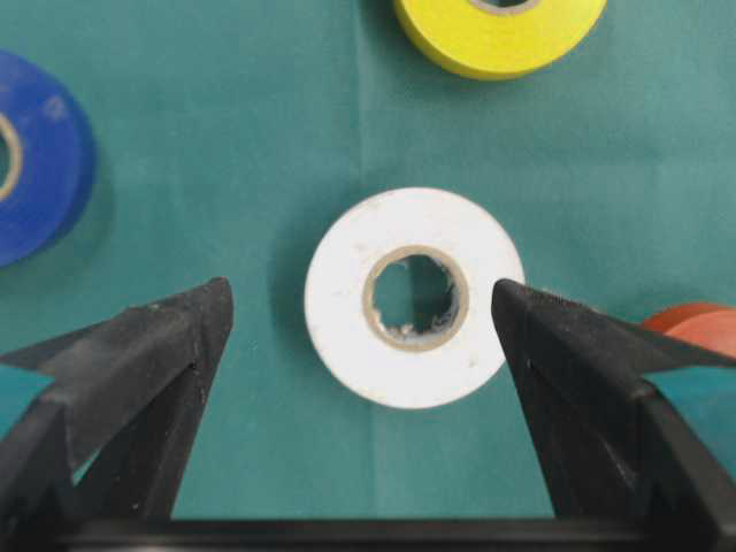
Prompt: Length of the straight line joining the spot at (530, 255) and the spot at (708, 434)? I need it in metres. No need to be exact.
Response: 0.18 metres

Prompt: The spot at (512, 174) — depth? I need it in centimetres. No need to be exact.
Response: 27 centimetres

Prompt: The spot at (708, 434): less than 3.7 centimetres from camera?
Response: No

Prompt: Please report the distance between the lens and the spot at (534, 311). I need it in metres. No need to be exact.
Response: 0.14 metres

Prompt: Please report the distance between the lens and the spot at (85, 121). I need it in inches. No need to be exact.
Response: 10 inches

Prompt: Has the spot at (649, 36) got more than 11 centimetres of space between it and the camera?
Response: Yes

